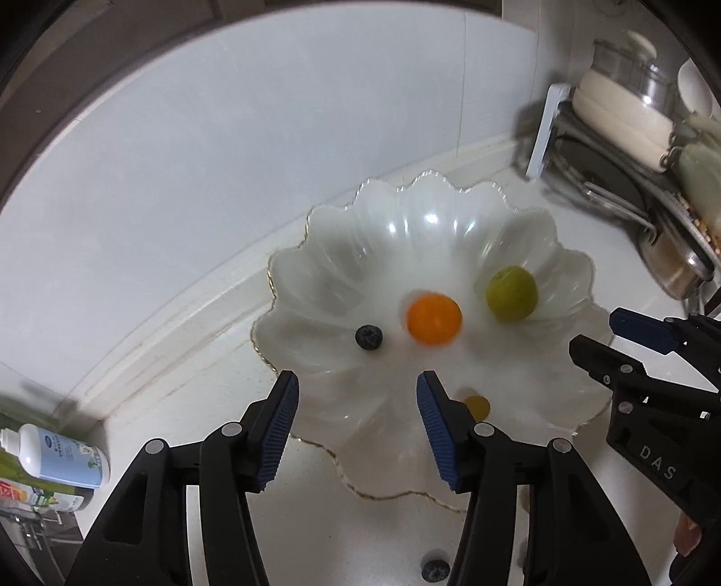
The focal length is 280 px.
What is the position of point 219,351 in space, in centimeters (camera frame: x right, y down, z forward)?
(-14.2, 4.7, 25.8)

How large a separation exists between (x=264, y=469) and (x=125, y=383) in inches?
11.32

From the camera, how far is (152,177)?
0.453ft

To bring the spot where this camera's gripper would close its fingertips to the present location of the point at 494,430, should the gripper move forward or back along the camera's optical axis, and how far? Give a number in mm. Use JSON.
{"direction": "back", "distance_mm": 58}

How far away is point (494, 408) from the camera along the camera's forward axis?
194 mm

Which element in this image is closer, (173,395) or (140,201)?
(140,201)

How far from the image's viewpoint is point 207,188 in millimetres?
173

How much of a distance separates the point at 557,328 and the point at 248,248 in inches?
11.47

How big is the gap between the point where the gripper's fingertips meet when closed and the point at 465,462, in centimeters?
7.2

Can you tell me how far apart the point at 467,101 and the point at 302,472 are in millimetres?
418

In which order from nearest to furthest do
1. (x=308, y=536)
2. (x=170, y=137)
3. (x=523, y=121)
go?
(x=170, y=137)
(x=308, y=536)
(x=523, y=121)

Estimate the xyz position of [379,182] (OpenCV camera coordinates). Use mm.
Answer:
(21, -119, 249)

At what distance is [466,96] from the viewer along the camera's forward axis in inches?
9.25

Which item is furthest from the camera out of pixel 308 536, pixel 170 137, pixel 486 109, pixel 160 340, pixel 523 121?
pixel 523 121

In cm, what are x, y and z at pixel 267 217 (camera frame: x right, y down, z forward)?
(-8.0, -7.9, 22.9)

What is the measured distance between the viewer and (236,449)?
6.7 cm

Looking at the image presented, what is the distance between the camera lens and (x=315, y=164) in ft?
0.710

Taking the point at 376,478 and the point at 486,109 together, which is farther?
the point at 486,109

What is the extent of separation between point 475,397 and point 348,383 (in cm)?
10.1

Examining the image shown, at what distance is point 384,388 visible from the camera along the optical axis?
216 millimetres

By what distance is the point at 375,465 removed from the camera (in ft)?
0.495

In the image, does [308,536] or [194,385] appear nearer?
[308,536]

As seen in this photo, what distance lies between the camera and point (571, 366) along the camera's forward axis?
0.173m

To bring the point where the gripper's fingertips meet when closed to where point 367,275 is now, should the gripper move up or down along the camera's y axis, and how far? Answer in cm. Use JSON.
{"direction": "up", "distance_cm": 6.4}

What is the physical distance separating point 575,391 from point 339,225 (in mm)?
246

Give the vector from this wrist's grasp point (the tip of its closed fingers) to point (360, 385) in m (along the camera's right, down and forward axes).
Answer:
(0.002, 0.029, 0.087)

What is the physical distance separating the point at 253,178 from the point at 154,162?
3.22 inches
